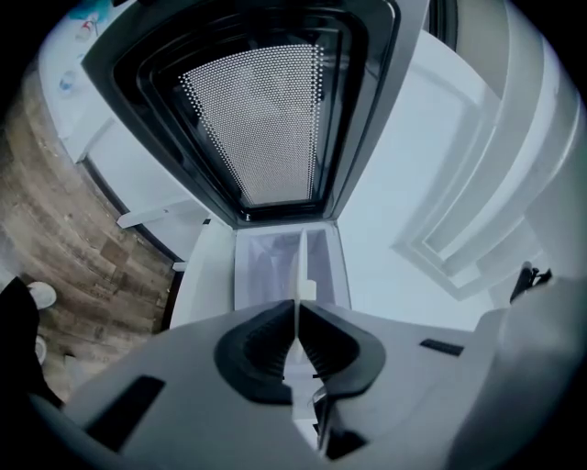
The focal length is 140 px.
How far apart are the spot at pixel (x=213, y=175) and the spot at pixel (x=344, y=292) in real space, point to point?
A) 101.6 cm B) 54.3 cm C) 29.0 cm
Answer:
C) 29.0 cm
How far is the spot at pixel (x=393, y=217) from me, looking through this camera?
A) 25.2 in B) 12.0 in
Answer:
A) 25.2 in
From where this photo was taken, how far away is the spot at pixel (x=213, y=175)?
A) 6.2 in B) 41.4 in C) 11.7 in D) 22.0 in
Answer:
A) 6.2 in
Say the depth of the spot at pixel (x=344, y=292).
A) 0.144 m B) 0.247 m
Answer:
B) 0.247 m
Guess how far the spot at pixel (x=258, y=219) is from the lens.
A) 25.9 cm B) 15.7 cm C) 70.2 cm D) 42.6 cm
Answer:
A) 25.9 cm
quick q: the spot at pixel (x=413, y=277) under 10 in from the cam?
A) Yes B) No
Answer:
B) No
